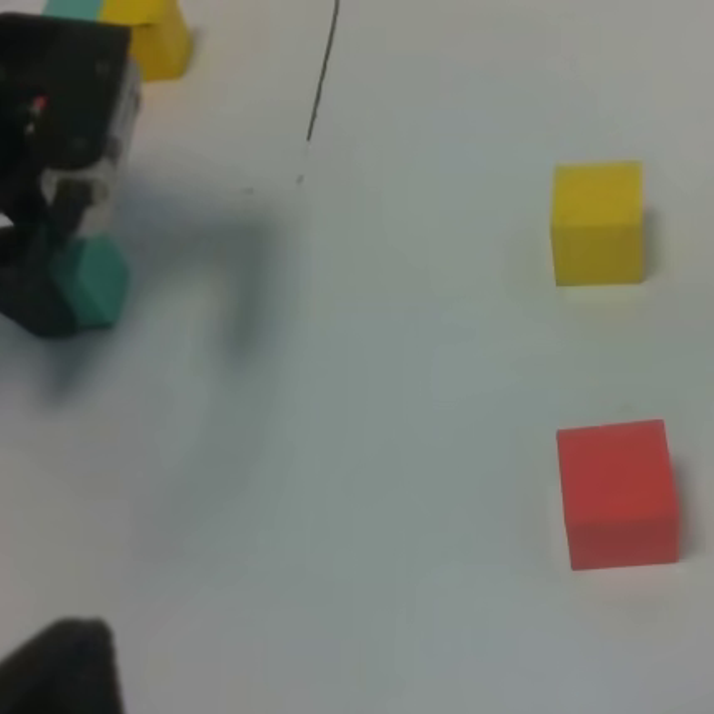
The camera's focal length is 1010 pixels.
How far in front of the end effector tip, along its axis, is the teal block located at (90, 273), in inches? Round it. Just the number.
15
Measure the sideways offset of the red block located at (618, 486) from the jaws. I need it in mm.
68 to the right
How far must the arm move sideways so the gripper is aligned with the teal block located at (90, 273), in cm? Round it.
16 to the left
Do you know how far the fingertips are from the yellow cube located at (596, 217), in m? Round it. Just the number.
0.35
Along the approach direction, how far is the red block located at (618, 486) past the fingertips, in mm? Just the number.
224
